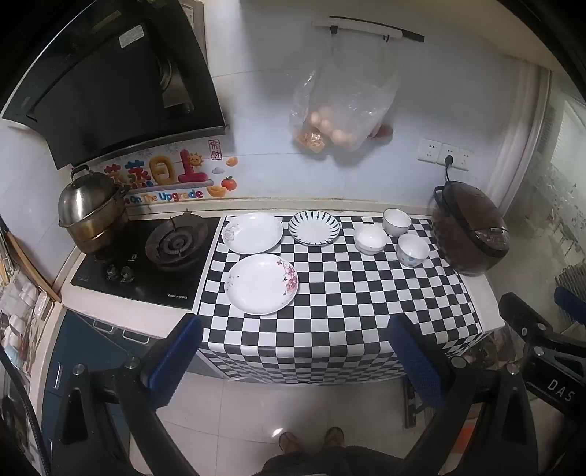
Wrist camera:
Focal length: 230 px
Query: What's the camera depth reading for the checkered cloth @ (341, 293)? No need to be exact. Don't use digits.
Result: six hundred eight millimetres
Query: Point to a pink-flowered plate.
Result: (261, 284)
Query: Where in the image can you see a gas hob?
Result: (176, 244)
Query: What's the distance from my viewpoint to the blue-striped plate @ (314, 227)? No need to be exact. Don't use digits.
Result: seven hundred ninety-eight millimetres
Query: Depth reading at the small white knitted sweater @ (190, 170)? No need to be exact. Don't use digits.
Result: no small white knitted sweater visible
